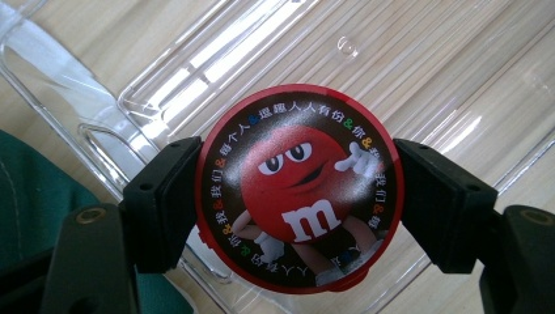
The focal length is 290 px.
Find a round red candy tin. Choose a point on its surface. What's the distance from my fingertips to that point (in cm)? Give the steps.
Where the fingertips would meet: at (302, 162), depth ≈ 11.2 cm
Round red candy tin: at (299, 186), depth ≈ 7.6 cm
Ahead = object depth - fingertip depth = 7.6 - 11.2 = -3.6 cm
Right of the fingertips ≈ -0.4 cm
Down from the fingertips ≈ 0.6 cm
Distance = sqrt(ahead^2 + right^2 + down^2) = sqrt((-3.6)^2 + (-0.4)^2 + 0.6^2) = 3.7 cm
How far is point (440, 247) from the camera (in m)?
0.07
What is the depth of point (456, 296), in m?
0.17
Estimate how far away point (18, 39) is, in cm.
17.3
